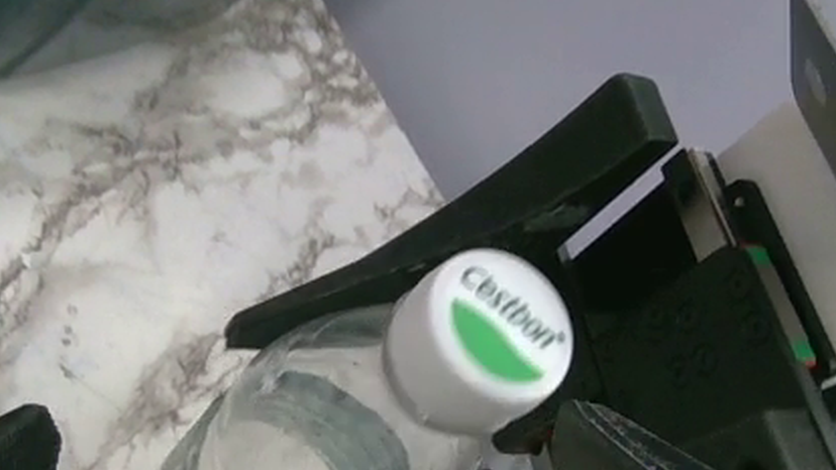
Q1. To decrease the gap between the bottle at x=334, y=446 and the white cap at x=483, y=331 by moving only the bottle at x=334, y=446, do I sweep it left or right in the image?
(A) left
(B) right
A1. B

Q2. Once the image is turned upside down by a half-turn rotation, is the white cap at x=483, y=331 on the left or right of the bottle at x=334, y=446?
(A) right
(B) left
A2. B

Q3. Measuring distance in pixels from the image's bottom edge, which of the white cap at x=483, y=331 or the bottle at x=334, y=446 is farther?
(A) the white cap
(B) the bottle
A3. A

